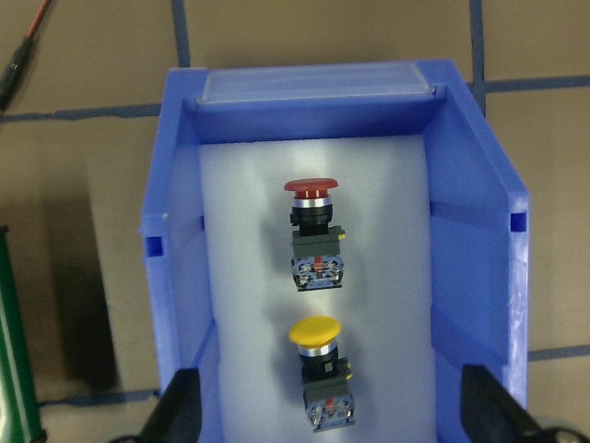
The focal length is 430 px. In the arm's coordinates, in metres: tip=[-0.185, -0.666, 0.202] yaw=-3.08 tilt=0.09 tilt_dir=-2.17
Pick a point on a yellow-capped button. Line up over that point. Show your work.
Yellow-capped button: pixel (312, 332)
Going straight down, the gripper lands at: (303, 295)
Offset right in the image ≈ 0.006 m
Offset up in the image ≈ -0.029 m
Image right, in the arm's axes = (cos(yaw), sin(yaw)) = (cos(-3.08), sin(-3.08)) = (-0.998, -0.062)
Image up, in the arm's axes = (-sin(yaw), cos(yaw)) = (0.062, -0.998)
Move = offset right × image right + offset up × image up = 0.006 × (-0.998, -0.062) + (-0.029) × (0.062, -0.998) = (-0.008, 0.029) m
Target = tip + move = (-0.185, -0.666) + (-0.008, 0.029) = (-0.193, -0.637) m
Length of the move = √((-0.008)² + 0.029²) = 0.030 m
Lined up to begin with (within 0.02 m)? 0.030 ≥ 0.02, so no
